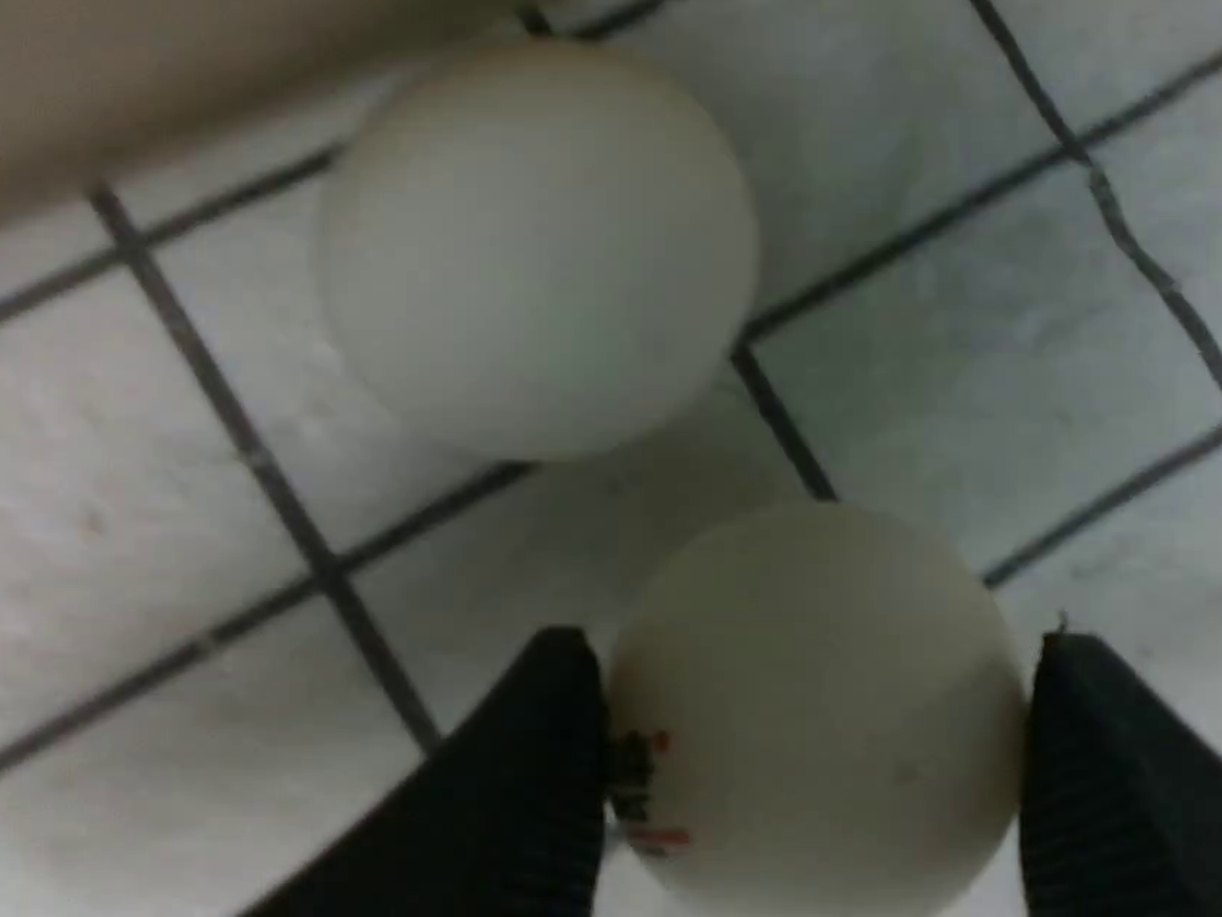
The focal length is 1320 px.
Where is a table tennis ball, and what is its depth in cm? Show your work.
Location: (812, 676)
Edges: (610, 710), (1024, 710)
Apparent span = 1024 − 610 = 414 px
True span ≈ 3.5 cm
Distance = focal length × true span ÷ apparent span = 1320 × 3.5 ÷ 414 = 11.2 cm
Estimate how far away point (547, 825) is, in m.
0.095
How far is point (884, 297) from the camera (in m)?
0.147
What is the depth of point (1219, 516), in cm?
15.2
